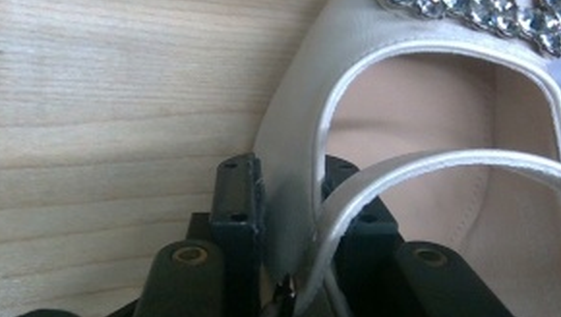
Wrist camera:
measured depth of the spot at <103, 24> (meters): 0.12
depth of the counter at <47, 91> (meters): 0.11
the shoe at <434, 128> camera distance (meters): 0.16
